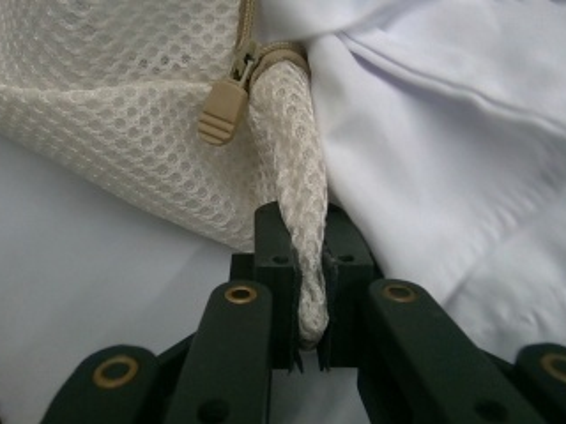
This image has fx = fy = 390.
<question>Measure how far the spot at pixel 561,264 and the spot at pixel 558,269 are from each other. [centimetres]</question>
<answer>0.2</answer>
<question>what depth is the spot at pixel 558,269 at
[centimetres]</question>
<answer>9.8</answer>
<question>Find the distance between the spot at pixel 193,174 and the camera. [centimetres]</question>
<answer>9.3</answer>
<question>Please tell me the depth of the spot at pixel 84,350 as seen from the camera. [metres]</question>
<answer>0.096</answer>
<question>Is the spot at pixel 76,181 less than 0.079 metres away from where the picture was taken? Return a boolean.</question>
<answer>false</answer>
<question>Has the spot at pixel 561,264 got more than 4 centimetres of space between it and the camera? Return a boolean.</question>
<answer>true</answer>
